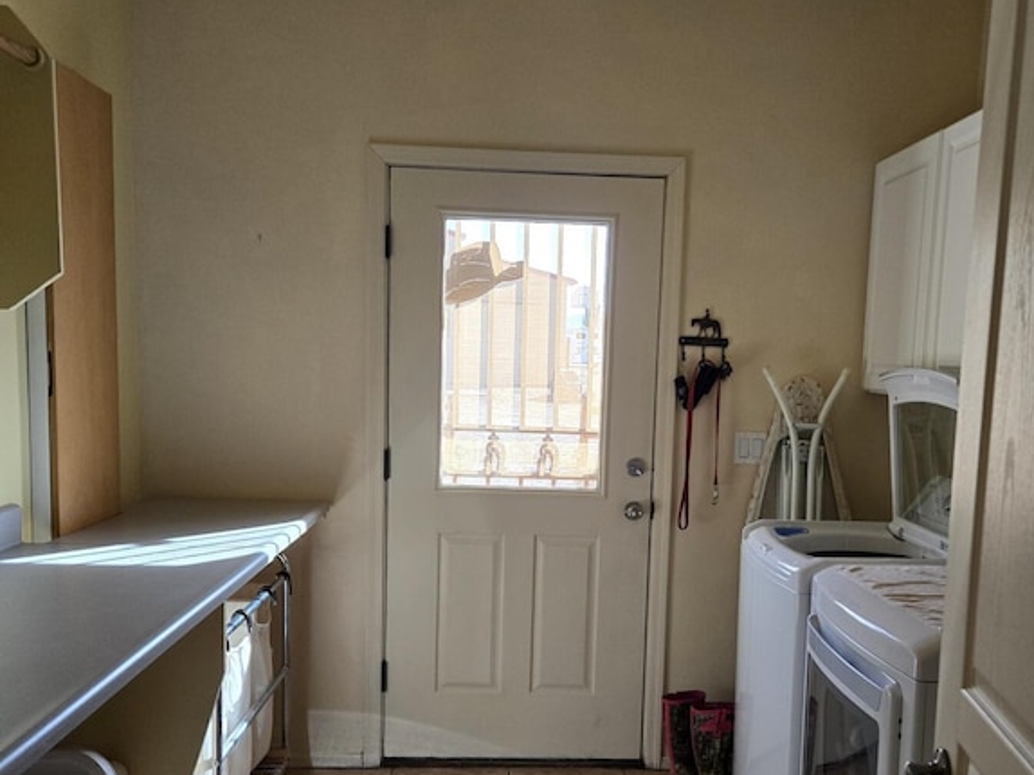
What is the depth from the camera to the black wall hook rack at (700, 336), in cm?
337.1
